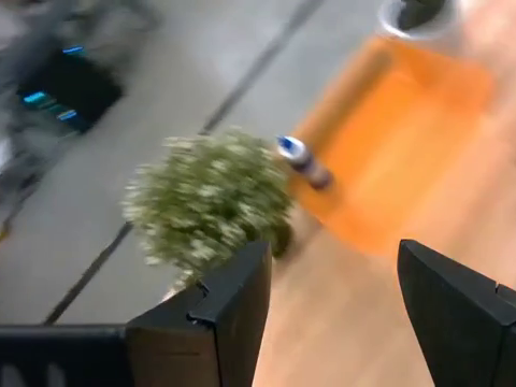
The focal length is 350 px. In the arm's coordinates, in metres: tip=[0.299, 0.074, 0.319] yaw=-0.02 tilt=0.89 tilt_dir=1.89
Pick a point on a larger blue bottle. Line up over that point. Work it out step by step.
Larger blue bottle: at (306, 162)
Going straight down, the gripper lands at: (432, 338)
Gap right in the picture ≈ -0.117 m
Gap up in the picture ≈ 0.211 m
Picture right, in the arm's axes = (cos(yaw), sin(yaw)) = (cos(-0.02), sin(-0.02)) = (1.000, -0.020)
Picture up, in the arm's axes = (-sin(yaw), cos(yaw)) = (0.020, 1.000)
Move = gap right · picture right + gap up · picture up = -0.117 · (1.000, -0.020) + 0.211 · (0.020, 1.000) = (-0.113, 0.213) m
Goal = tip + move = (0.299, 0.074) + (-0.113, 0.213) = (0.186, 0.287) m
Distance to move = √((-0.113)² + 0.213²) = 0.241 m
Lined up before moving (within 0.02 m)? 0.241 ≥ 0.02, so no
